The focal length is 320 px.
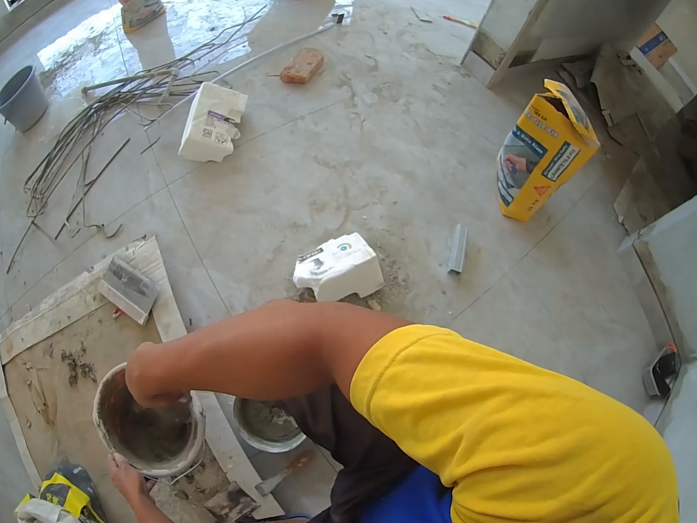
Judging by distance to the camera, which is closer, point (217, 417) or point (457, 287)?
point (217, 417)

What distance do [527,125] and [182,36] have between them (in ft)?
4.899

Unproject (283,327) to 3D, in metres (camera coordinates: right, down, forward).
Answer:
(-0.056, 0.056, 0.268)

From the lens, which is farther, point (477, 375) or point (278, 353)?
point (278, 353)

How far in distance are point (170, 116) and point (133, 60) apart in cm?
57.0

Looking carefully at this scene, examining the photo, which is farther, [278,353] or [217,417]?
[217,417]

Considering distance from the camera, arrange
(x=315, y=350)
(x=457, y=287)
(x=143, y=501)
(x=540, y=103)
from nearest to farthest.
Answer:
(x=315, y=350) → (x=143, y=501) → (x=540, y=103) → (x=457, y=287)

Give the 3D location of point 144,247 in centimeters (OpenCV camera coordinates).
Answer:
(-55.2, -4.0, 74.9)

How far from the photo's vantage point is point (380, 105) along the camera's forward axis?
1067 millimetres

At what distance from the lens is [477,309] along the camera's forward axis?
86.5 centimetres

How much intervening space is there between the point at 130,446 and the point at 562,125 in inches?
52.36

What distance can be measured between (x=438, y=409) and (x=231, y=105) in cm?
100.7

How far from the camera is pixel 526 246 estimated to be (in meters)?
0.965

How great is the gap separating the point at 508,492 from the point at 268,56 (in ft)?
4.671

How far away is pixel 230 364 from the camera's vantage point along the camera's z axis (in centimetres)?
26.1

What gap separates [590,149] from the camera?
65.0cm

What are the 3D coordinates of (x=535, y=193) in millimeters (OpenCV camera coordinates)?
(571, -207, 846)

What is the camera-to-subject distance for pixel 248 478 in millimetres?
607

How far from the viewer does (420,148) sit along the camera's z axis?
1.011 m

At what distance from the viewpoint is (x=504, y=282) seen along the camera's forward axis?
0.909 metres

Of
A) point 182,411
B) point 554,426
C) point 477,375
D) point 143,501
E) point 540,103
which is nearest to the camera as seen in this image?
point 554,426

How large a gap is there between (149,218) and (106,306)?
0.292 meters

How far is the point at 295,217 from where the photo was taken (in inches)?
34.91
